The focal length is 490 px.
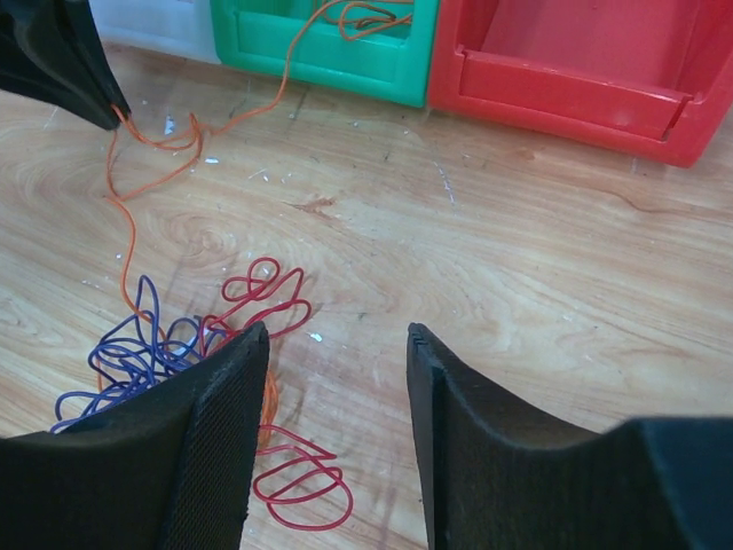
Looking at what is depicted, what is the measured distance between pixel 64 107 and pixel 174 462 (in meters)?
0.258

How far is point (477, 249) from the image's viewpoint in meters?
0.245

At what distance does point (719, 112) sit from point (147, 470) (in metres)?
0.227

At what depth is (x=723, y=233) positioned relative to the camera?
22.3 cm

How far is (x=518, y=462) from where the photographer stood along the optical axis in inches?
1.92

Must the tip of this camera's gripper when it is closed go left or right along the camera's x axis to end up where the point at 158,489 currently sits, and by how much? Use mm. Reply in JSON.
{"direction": "left", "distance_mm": 20}

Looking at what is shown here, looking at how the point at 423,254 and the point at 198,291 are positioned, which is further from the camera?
the point at 198,291

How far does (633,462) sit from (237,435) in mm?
90

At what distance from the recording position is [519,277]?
9.33 inches

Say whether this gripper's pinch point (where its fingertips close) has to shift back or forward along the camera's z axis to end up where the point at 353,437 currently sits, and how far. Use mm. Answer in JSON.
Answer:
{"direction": "forward", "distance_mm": 86}

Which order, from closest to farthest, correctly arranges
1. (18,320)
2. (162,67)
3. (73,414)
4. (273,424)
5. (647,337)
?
(647,337) → (273,424) → (73,414) → (18,320) → (162,67)

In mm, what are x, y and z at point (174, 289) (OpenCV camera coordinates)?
(-108, 8, 275)

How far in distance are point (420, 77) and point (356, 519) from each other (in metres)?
0.207

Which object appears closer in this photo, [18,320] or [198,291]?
[198,291]

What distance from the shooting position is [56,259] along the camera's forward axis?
0.975ft

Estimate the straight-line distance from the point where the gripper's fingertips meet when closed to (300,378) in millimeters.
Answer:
107

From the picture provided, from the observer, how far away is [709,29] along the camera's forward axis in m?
0.218

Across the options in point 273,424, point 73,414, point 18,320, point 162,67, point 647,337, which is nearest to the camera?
point 647,337

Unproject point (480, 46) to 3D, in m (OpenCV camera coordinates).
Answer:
(0.061, -0.123, 0.263)

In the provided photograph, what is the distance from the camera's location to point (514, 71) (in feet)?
0.704

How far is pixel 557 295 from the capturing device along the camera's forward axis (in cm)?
23.2

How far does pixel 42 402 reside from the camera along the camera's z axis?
275 mm

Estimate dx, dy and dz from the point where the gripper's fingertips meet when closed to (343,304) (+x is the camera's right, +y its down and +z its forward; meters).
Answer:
(-0.004, -0.004, 0.103)

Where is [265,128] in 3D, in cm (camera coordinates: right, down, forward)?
(-6.0, -8.6, 28.8)

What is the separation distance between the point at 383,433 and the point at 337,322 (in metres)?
0.058

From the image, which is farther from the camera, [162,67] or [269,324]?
[162,67]

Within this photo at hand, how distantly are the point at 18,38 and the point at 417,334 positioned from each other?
0.637 ft
